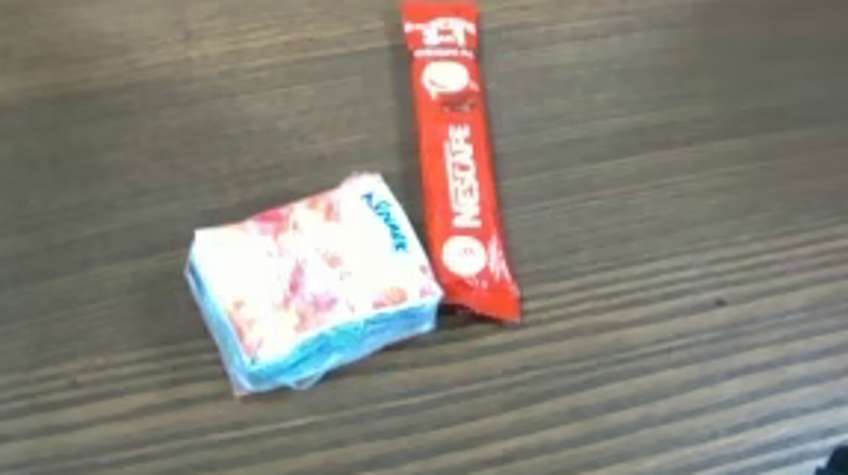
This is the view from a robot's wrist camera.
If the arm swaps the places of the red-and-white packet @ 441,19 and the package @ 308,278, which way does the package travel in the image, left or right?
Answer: Right.
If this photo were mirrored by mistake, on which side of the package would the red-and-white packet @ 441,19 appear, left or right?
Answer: Left.
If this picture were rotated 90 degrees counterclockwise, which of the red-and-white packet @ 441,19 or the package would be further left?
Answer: The red-and-white packet.
